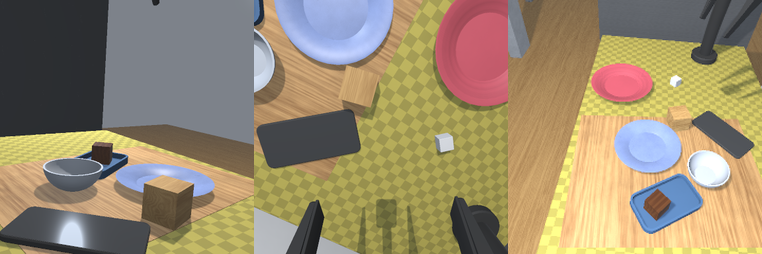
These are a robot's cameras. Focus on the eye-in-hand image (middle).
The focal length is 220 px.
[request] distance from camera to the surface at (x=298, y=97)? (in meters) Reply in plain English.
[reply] The depth of the surface at (x=298, y=97) is 0.342 m.
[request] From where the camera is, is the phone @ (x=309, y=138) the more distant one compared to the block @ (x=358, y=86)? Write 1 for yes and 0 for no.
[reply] 1
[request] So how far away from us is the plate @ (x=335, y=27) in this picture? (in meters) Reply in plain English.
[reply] In this image, the depth of the plate @ (x=335, y=27) is roughly 0.318 m.
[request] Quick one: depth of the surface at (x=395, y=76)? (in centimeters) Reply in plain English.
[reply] The estimated depth of the surface at (x=395, y=76) from the camera is 35.0 cm.
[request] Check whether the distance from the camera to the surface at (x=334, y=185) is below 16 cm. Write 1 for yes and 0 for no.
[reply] 0
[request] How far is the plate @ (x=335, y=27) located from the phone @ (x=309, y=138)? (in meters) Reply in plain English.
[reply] From the plate @ (x=335, y=27) to the phone @ (x=309, y=138) it is 0.175 m.
